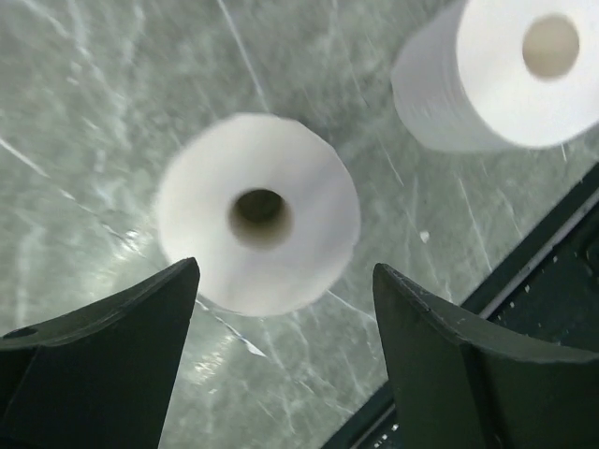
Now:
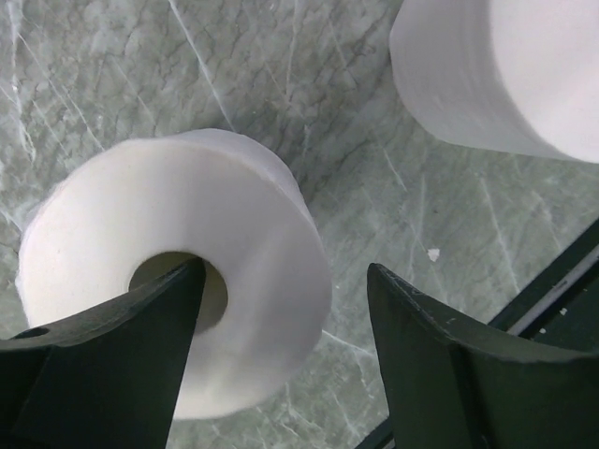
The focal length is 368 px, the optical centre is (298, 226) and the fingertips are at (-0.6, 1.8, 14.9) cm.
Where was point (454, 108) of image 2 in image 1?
[436, 118]
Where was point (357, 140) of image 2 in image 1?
[367, 145]
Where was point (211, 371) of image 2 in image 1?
[277, 280]
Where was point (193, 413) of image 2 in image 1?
[256, 316]
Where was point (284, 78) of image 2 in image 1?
[315, 98]
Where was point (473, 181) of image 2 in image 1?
[452, 180]
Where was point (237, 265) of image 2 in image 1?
[301, 202]
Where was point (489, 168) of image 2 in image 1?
[464, 171]
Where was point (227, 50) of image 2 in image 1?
[276, 78]
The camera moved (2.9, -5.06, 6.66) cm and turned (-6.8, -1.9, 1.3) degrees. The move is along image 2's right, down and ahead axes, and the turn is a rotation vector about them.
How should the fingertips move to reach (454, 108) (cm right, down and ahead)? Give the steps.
In image 1: (436, 118)
Lens distortion: small
Corrected for the turn = (436, 118) rotated by (6.8, 1.9, -1.3) degrees = (453, 63)
Parallax in y = 63 - 108 = -45 px
Pixels from centre = 63 - 226 = -163 px
Depth = (focal length · move down - pixels from centre · move ahead) / parallax = (368 · (-5.06) - (-163) · 6.66) / (-45) = (-1862.08 - (-1085.58)) / (-45) = -776.5 / (-45) = 17.3 cm
Right of the camera = (x - centre x) · depth / focal length = (454 - 298) · 17.3 / 368 = 7.3 cm
Down from the camera = (y - centre y) · depth / focal length = (108 - 226) · 17.3 / 368 = -5.5 cm
Offset = (right, down, depth) - fingertips = (7.3, -5.5, 17.3) - (-0.6, 1.8, 14.9) = (7.9, -7.3, 2.4) cm
Would the fingertips close on that exact spot? no
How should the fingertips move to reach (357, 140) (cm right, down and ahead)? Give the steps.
In image 1: (367, 145)
Lens distortion: small
Corrected for the turn = (367, 145) rotated by (6.8, 1.9, -1.3) degrees = (380, 95)
Parallax in y = 95 - 140 = -45 px
Pixels from centre = 95 - 226 = -131 px
Depth = (focal length · move down - pixels from centre · move ahead) / parallax = (368 · (-5.06) - (-131) · 6.66) / (-45) = (-1862.08 - (-872.46)) / (-45) = -989.62 / (-45) = 22.0 cm
Right of the camera = (x - centre x) · depth / focal length = (357 - 298) · 22.0 / 368 = 3.5 cm
Down from the camera = (y - centre y) · depth / focal length = (140 - 226) · 22.0 / 368 = -5.1 cm
Offset = (right, down, depth) - fingertips = (3.5, -5.1, 22.0) - (-0.6, 1.8, 14.9) = (4.1, -6.9, 7.1) cm
Would the fingertips close on that exact spot? no
